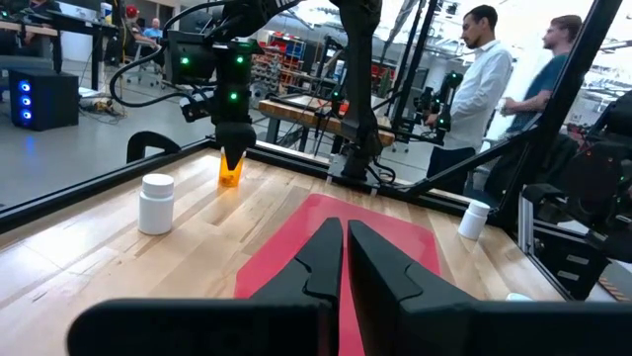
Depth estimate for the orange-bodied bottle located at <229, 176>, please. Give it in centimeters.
60.0
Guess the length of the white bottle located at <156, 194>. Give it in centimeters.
7.8
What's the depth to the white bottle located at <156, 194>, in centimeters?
39.1
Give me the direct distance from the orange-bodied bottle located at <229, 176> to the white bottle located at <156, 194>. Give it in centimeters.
21.3
